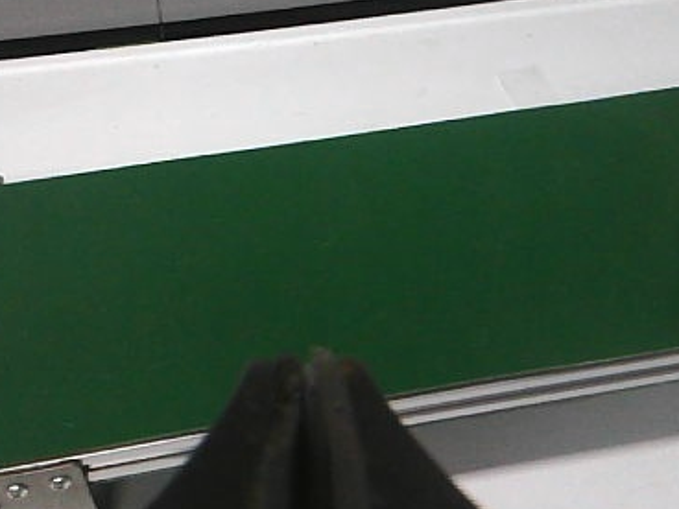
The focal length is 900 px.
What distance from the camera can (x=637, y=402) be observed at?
425mm

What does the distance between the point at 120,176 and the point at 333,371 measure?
1.100 feet

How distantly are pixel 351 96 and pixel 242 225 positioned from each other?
192 mm

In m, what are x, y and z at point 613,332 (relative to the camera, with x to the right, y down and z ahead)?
(0.108, 0.031, 0.365)

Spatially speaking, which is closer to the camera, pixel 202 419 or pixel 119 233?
pixel 202 419

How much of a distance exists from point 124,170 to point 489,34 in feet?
0.958

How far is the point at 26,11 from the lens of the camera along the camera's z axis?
570 millimetres

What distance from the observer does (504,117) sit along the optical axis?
449mm

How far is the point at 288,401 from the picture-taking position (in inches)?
3.90

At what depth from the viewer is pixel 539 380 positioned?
354 mm

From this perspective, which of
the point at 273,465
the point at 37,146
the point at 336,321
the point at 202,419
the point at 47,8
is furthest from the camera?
the point at 47,8

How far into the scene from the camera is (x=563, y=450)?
1.345ft

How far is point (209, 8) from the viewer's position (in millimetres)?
597

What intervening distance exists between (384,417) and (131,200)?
0.334m

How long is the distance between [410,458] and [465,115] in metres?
0.483

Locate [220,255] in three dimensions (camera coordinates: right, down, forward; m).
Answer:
(-0.052, 0.000, 0.391)

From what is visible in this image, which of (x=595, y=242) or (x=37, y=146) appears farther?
(x=37, y=146)

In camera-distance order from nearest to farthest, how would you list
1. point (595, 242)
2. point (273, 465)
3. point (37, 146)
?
point (273, 465), point (595, 242), point (37, 146)

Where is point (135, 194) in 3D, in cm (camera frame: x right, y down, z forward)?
(-9.4, -2.8, 41.4)

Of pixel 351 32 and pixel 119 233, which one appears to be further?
pixel 351 32

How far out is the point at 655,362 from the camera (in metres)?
0.360

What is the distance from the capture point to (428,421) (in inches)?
14.26

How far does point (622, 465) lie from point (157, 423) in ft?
0.669
